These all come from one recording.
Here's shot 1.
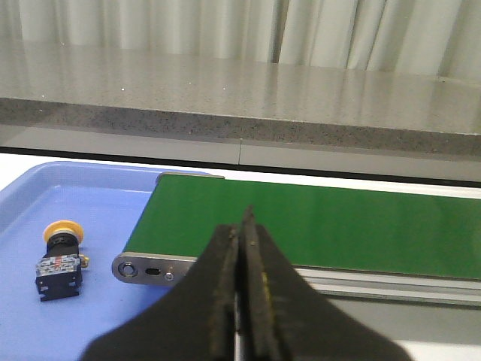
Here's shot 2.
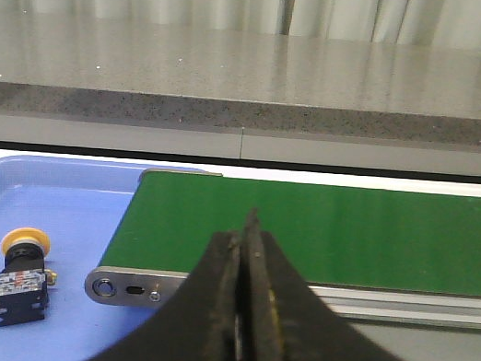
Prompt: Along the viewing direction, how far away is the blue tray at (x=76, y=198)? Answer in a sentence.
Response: That's 51.3cm.

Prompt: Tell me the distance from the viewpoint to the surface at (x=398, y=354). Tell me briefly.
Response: Depth: 35.2cm.

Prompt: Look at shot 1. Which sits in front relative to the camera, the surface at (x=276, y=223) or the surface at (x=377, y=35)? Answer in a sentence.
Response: The surface at (x=276, y=223) is nearer.

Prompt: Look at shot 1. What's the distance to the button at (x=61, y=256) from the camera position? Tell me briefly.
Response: Looks like 34.7cm.

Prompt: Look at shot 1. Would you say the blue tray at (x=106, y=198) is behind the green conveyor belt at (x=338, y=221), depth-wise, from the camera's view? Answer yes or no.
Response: yes

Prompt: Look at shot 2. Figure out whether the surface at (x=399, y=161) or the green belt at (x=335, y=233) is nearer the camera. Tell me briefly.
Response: The green belt at (x=335, y=233).

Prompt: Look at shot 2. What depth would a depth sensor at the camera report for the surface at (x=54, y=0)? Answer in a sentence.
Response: The camera is 108.9cm from the surface at (x=54, y=0).

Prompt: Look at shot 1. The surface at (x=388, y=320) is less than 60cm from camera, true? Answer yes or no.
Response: yes

